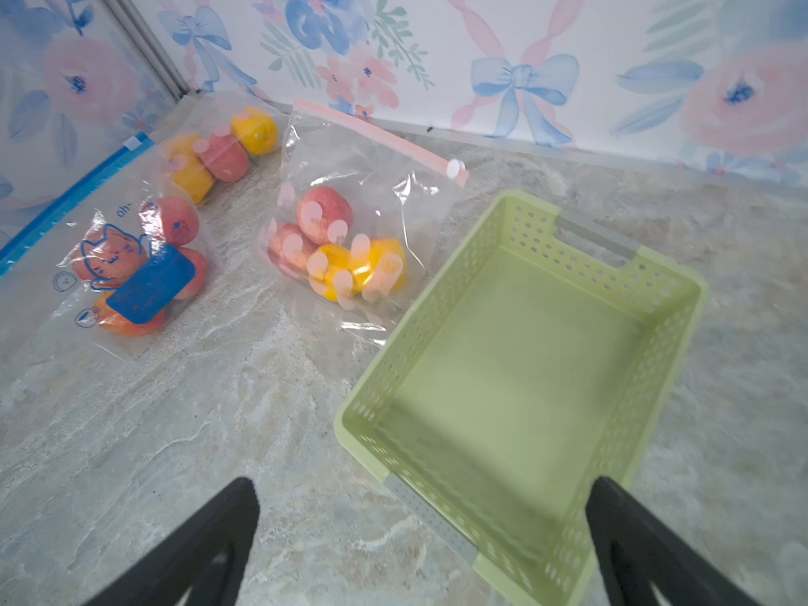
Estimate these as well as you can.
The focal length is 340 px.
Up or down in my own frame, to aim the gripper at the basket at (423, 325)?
down
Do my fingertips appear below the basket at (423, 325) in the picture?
yes
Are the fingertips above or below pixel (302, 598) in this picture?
above
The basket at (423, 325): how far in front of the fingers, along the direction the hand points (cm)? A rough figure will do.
25
